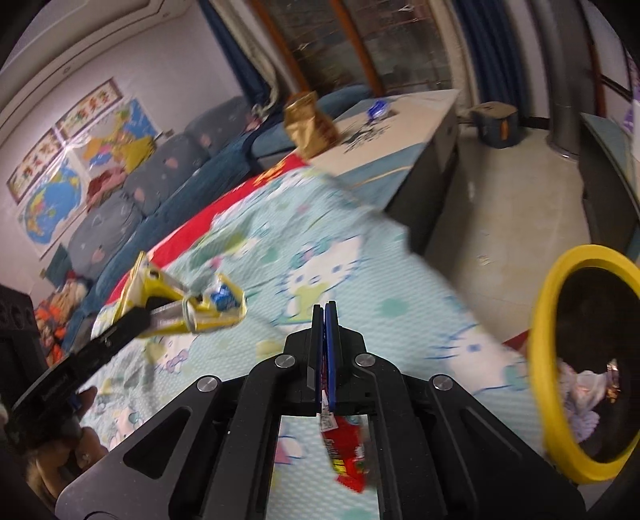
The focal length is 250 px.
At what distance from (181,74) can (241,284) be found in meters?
3.41

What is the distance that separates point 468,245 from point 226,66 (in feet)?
10.96

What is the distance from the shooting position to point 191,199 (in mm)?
1772

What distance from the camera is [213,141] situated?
2407mm

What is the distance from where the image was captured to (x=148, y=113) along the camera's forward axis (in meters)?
2.02

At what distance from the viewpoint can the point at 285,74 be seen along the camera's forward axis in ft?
7.01

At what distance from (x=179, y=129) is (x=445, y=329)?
3268mm

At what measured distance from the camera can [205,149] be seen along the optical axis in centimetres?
238.0

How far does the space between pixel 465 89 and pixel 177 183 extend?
107.08 inches

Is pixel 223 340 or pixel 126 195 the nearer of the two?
pixel 223 340

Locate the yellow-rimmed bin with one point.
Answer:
(549, 304)

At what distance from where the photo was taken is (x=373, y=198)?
0.58m

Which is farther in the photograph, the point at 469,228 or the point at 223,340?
the point at 469,228

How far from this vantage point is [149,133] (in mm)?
2110

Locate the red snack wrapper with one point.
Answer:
(346, 452)

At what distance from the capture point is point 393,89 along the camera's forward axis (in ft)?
6.22

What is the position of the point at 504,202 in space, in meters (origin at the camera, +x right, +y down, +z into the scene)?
(0.865, -0.246, 0.898)

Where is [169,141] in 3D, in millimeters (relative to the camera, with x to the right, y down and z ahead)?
(-1680, -1262, 2169)

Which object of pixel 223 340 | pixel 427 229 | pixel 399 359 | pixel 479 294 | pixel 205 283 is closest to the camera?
pixel 399 359
